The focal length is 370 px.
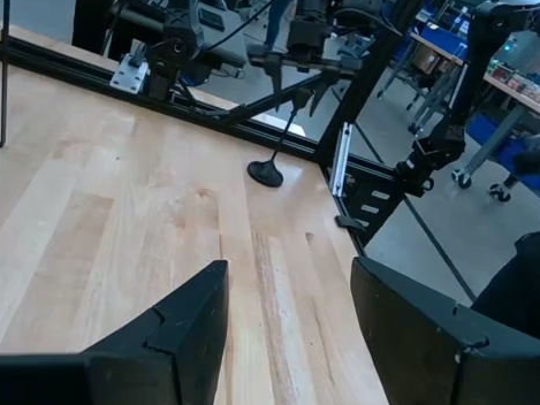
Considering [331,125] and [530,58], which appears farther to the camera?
[530,58]

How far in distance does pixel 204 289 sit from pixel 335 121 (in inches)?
28.66

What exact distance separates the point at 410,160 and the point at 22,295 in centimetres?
80.9

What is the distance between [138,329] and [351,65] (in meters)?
0.59

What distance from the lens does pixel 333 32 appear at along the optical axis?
1.951 ft

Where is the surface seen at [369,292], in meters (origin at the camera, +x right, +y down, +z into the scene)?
(0.025, 0.023, 0.094)

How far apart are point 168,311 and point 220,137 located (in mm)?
668

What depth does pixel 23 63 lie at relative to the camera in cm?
61.3

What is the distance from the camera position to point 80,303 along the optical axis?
33.4cm

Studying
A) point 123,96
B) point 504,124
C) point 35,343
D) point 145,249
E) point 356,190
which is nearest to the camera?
point 35,343

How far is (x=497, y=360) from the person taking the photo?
53 mm

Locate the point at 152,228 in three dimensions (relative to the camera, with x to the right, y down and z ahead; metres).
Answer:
(-0.144, 0.032, 0.449)

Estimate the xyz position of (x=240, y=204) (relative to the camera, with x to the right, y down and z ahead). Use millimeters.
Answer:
(-47, 3, 568)

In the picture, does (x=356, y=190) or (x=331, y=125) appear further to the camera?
(x=356, y=190)

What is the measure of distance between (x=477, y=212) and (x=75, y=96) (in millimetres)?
3904

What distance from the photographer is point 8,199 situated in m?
0.39

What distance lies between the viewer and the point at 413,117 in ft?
17.16

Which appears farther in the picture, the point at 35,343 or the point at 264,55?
the point at 264,55

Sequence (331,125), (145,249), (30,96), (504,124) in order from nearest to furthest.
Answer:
(145,249)
(30,96)
(331,125)
(504,124)

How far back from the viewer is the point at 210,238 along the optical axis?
1.569 ft

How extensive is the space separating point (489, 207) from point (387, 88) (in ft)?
8.14

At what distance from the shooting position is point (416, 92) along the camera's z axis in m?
5.47

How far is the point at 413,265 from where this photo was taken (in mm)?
2447
